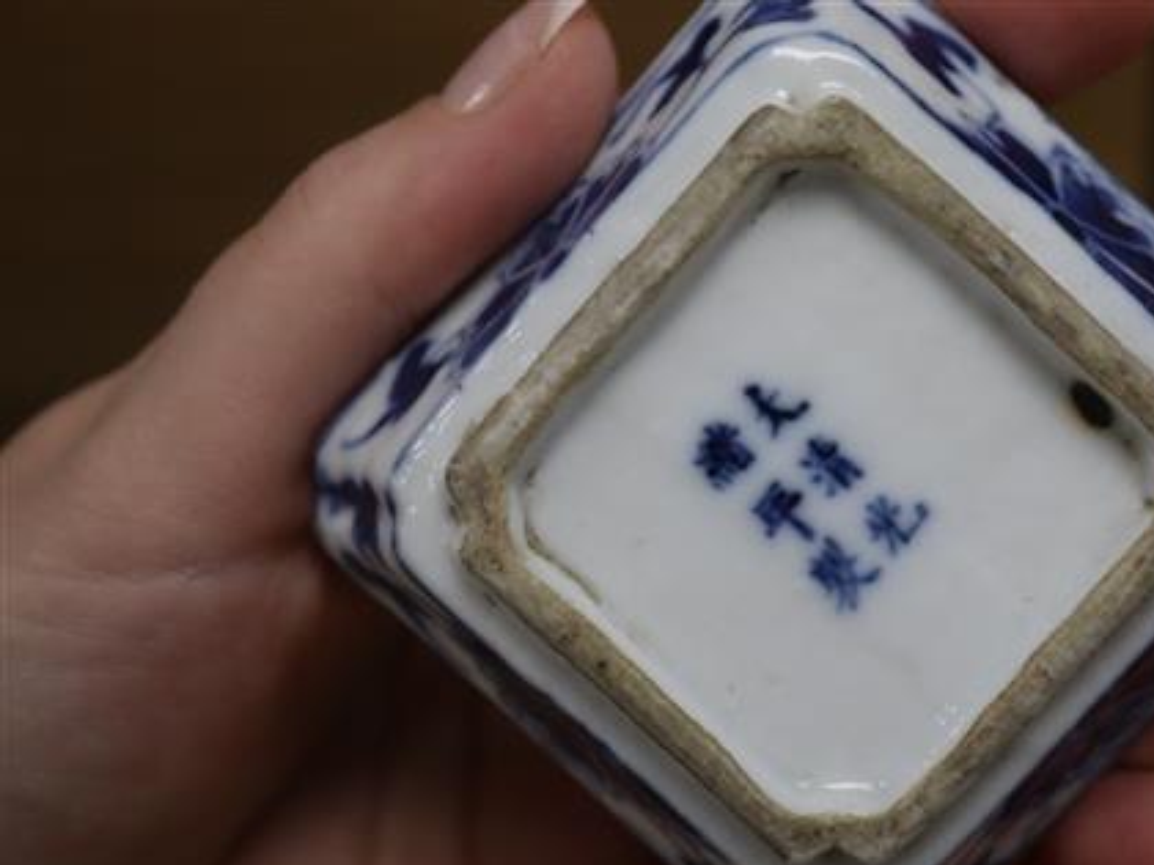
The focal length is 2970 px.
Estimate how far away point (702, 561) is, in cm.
25.9
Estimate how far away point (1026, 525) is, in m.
0.258
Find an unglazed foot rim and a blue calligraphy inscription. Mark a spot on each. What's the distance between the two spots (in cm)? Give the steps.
Unglazed foot rim: at (636, 292), depth ≈ 25.3 cm
Blue calligraphy inscription: at (809, 495), depth ≈ 25.8 cm
Offset in the image plane ≈ 2.3 cm
Depth offset = 25.8 - 25.3 = 0.5 cm
Distance = √(offset in the image plane² + depth offset²) = √(2.3² + 0.5²) = 2.4 cm
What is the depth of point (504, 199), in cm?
28.2
